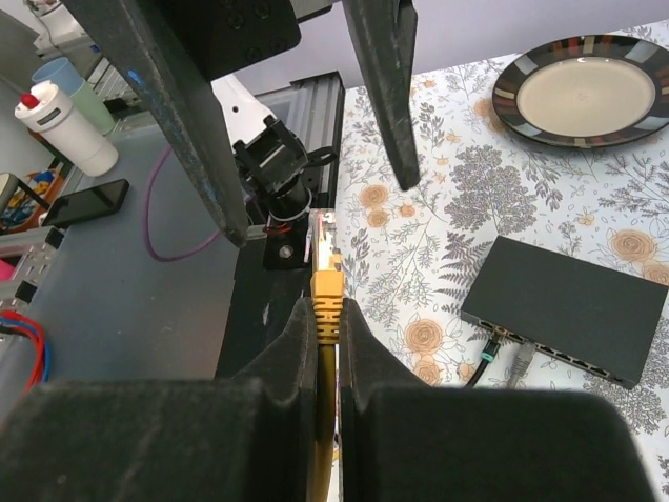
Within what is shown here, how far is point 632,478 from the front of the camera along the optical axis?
0.097 feet

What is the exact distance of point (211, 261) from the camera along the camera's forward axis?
23.49 inches

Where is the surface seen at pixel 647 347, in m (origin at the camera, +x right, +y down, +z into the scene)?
(0.270, 0.083, 0.351)

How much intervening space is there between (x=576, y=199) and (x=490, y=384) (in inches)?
9.60

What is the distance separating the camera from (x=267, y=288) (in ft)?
1.769

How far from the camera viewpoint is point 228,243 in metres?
0.607

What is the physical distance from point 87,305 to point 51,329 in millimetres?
66

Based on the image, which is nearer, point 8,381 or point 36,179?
point 8,381

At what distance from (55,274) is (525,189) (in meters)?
0.741

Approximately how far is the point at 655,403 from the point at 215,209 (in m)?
0.411

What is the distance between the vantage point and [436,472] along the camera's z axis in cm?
3.0

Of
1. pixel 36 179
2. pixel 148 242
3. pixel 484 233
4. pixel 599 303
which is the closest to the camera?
pixel 599 303

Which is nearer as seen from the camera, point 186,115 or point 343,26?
point 186,115

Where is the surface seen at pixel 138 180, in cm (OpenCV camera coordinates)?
(-36.6, -13.2, 77.0)

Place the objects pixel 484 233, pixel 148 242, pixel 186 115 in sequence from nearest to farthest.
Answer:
pixel 186 115 < pixel 484 233 < pixel 148 242

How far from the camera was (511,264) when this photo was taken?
429 millimetres

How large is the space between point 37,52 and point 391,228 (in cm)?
123.1

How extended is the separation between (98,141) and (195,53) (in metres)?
0.780

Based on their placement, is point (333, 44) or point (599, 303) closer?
point (599, 303)

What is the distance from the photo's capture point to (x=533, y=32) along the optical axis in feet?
2.174

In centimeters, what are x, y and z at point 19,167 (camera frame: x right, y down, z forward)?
(-179.9, -47.5, 234.0)

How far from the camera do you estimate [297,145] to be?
0.488 m

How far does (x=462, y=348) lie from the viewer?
0.422m
